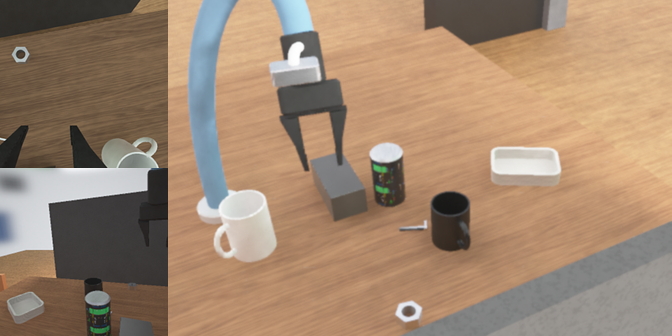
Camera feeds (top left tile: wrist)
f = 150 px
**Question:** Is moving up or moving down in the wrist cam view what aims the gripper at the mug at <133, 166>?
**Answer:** down

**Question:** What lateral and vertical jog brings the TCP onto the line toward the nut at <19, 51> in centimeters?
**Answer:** left: 9.8 cm, up: 6.2 cm

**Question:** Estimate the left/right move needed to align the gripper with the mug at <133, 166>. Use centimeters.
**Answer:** right: 18.5 cm

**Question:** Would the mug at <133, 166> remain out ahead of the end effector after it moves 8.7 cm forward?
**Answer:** yes

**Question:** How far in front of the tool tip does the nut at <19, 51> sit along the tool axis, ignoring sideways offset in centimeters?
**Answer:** 26.1 cm

